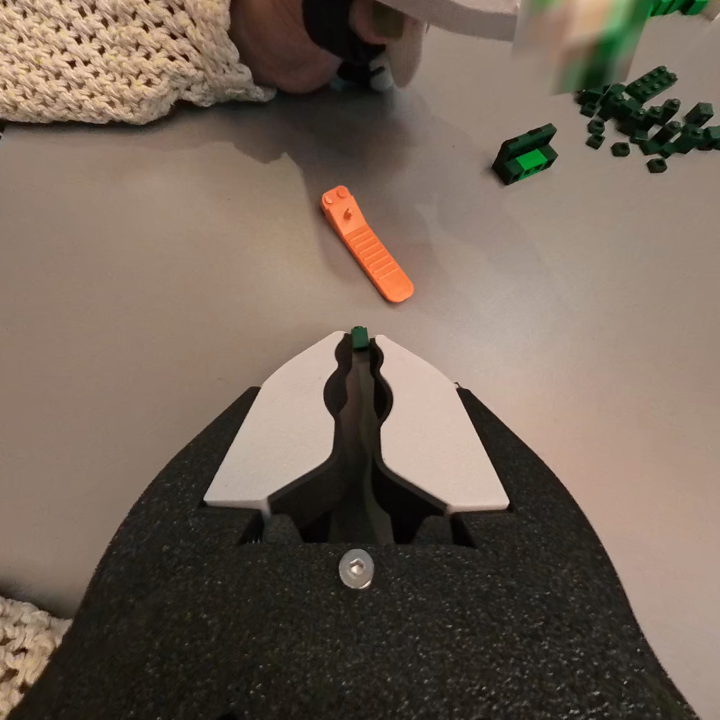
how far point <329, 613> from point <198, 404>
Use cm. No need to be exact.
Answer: 12 centimeters.
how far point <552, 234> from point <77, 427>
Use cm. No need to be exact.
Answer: 26 centimeters.
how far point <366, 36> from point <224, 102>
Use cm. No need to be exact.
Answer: 12 centimeters.
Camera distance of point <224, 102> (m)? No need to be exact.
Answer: 0.19 meters.
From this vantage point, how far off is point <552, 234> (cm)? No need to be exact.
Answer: 17 centimeters.
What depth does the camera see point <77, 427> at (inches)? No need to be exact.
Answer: 5 inches.
